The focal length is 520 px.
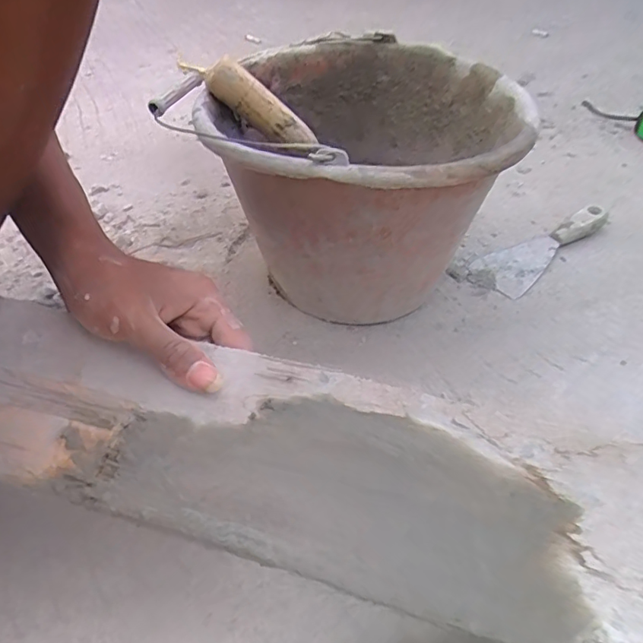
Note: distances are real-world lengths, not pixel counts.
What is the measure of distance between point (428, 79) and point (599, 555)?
44.1 centimetres

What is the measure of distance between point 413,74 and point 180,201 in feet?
1.08

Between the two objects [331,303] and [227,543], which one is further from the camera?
[331,303]

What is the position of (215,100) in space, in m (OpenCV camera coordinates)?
(-0.096, -0.199, 0.468)

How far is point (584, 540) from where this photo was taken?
26.6 cm

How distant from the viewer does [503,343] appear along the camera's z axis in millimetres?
509

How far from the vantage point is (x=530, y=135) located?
1.281 ft

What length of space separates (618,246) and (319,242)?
414mm

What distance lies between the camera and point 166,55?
106.7 centimetres

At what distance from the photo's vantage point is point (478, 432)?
291 millimetres

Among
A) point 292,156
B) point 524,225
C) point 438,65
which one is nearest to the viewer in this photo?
point 292,156

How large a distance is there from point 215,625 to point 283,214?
0.984ft

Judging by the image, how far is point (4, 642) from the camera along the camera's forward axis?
1.066 ft

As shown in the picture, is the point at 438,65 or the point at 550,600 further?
the point at 438,65

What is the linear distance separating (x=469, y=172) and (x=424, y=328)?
0.619ft

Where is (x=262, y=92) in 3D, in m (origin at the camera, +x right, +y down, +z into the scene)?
(-0.052, -0.203, 0.459)

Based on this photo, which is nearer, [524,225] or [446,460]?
[446,460]

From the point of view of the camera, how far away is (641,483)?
281 mm

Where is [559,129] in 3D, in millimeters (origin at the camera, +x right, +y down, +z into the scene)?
(390, -315, 851)

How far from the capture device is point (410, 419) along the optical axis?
294mm

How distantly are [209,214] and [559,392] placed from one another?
0.43m

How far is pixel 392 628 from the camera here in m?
0.33

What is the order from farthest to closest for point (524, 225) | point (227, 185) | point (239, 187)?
point (227, 185) → point (524, 225) → point (239, 187)
